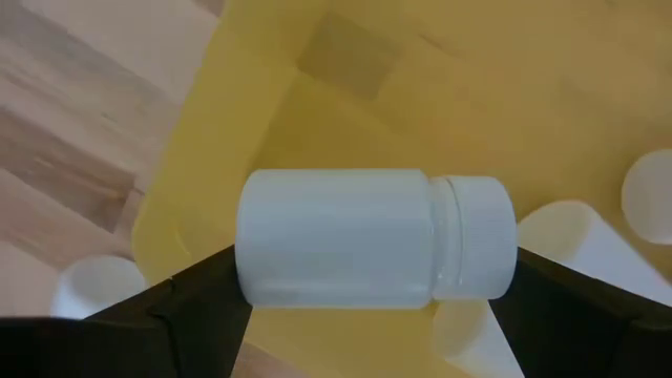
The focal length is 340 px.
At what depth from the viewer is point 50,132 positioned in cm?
18.0

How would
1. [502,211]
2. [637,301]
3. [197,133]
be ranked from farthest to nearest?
[197,133] > [502,211] > [637,301]

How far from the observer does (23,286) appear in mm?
209

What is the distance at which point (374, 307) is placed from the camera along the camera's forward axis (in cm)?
9.0

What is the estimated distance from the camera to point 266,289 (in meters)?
0.08

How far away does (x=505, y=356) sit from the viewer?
0.444ft

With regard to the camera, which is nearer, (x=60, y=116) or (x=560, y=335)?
(x=560, y=335)

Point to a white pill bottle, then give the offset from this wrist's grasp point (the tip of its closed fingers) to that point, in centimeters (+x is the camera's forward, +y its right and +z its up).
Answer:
(374, 240), offset (-2.6, -0.2, 0.6)

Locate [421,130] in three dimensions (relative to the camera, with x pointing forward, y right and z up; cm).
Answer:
(15.5, 3.8, 2.7)

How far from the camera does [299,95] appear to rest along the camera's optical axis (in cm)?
15.8

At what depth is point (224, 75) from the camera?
0.16m

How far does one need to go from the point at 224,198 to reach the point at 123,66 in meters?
0.08

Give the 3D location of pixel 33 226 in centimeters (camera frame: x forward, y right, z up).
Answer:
(19.7, -17.8, -2.1)

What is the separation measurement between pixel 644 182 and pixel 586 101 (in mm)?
39

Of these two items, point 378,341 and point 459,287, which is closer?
point 459,287

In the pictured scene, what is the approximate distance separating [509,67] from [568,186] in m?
0.06

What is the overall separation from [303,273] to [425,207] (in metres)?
0.03

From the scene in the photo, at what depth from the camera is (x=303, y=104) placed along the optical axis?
0.16 metres
